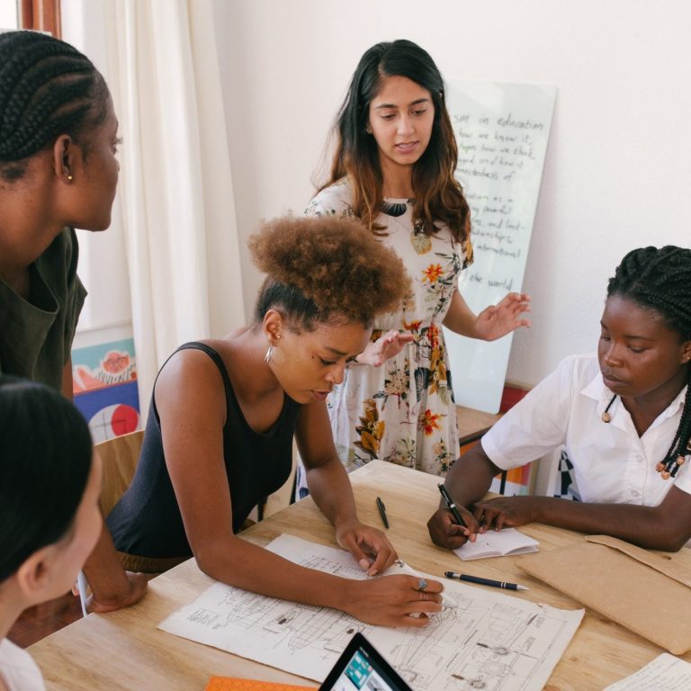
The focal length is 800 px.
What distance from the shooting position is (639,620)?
48.7 inches

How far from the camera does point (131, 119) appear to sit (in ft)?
9.60

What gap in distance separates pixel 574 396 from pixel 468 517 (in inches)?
17.8

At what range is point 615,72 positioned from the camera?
2.51 meters

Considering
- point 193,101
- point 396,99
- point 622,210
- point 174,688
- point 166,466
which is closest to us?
point 174,688

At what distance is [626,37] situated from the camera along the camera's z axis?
2475 millimetres

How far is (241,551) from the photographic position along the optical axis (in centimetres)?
131

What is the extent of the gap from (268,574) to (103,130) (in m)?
0.72

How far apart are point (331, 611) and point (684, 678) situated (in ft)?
1.69

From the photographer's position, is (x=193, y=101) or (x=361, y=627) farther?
(x=193, y=101)

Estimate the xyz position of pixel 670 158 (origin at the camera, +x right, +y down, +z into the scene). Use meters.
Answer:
(1.00, -0.57, 2.46)

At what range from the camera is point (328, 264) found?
1.43 meters

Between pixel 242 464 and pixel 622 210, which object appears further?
pixel 622 210

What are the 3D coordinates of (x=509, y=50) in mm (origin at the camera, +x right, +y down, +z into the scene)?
(551, -989, 2695)

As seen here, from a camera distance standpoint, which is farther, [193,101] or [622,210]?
[193,101]

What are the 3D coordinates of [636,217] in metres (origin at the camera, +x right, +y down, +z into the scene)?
(0.92, -0.41, 2.55)

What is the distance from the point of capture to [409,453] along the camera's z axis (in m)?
2.22

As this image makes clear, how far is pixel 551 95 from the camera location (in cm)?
262

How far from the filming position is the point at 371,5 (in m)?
3.01

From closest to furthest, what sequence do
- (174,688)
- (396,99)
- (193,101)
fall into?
(174,688) < (396,99) < (193,101)

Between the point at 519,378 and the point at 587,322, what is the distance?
33 centimetres

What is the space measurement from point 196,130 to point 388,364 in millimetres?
1429

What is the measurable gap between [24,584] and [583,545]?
1.07m
